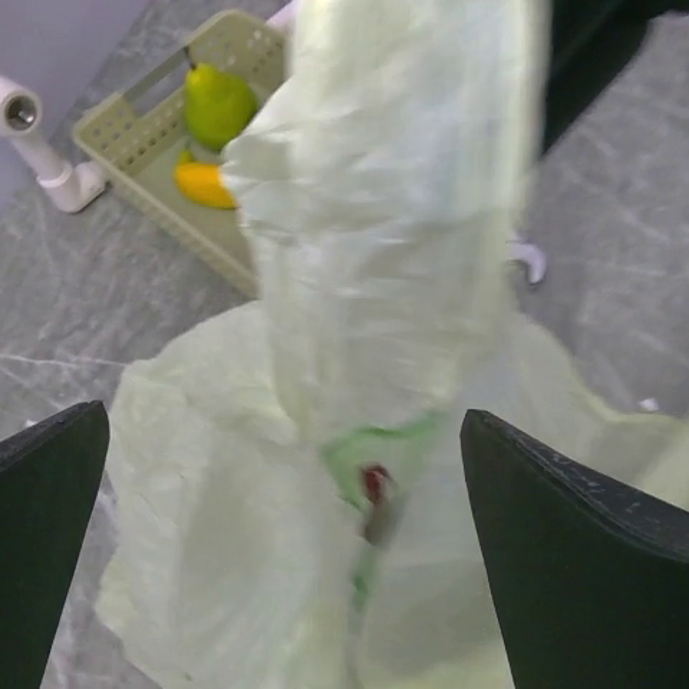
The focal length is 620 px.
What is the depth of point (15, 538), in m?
0.10
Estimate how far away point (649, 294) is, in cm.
49.8
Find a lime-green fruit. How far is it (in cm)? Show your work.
Pixel: (218, 96)
Edge pixels: (197, 143), (231, 74)
Size in the image = √((231 - 197)² + (143 - 74)²) = 77 px
True size ≈ 7.2 cm
Distance from the camera = focal length · true size / size in the image = 620 · 7.2 / 77 = 58.0 cm
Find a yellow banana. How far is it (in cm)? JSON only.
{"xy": [197, 175], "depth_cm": 57.4}
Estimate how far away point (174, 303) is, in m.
0.56
